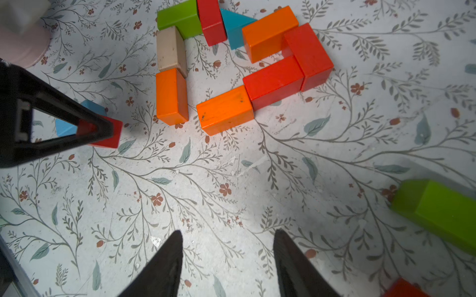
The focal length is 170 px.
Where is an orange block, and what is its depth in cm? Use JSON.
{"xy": [227, 110], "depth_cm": 18.2}
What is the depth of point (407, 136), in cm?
16.6
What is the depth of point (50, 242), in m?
0.227
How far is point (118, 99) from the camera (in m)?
0.259
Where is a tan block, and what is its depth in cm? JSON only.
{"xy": [171, 45], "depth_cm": 22.2}
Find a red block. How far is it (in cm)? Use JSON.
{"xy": [301, 43], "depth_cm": 18.2}
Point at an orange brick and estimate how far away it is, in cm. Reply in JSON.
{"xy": [172, 103], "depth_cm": 20.0}
